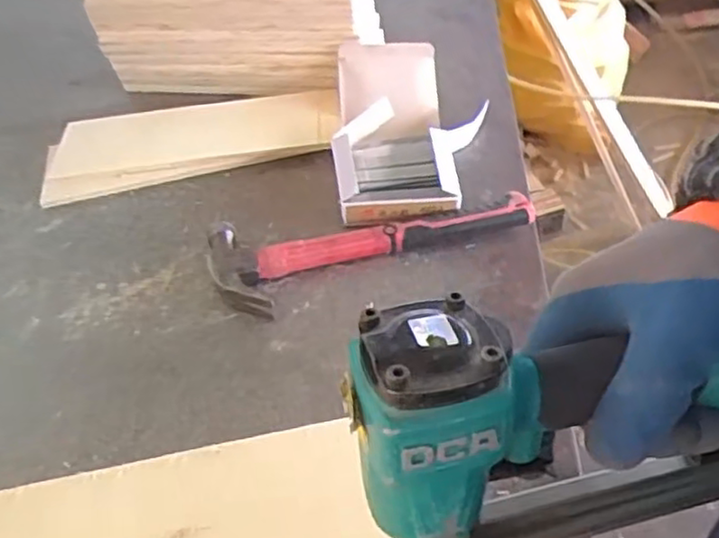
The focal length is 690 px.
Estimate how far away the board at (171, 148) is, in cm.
85.1
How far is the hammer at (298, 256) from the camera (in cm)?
69.8
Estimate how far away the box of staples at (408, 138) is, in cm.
79.1
